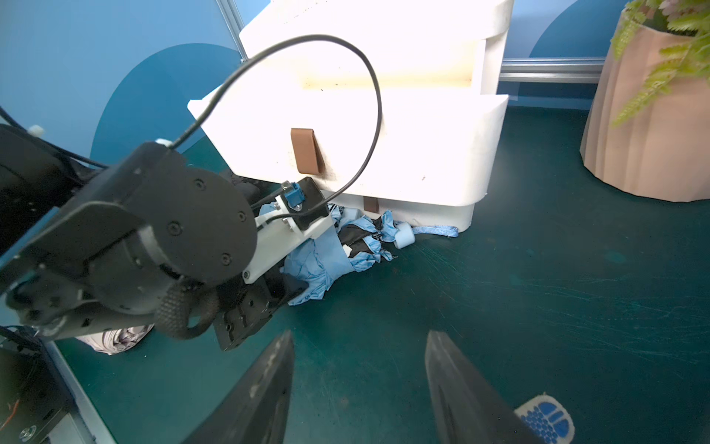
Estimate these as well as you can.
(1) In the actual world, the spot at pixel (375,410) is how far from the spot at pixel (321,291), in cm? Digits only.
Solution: 12.8
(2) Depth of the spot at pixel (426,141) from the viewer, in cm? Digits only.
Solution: 17.1
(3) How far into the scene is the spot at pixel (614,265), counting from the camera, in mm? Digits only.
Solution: 285
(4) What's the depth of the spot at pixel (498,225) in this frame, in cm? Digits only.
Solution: 34.9
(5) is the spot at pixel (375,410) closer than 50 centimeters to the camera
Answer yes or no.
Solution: Yes.
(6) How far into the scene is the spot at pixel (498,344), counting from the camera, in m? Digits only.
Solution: 0.259
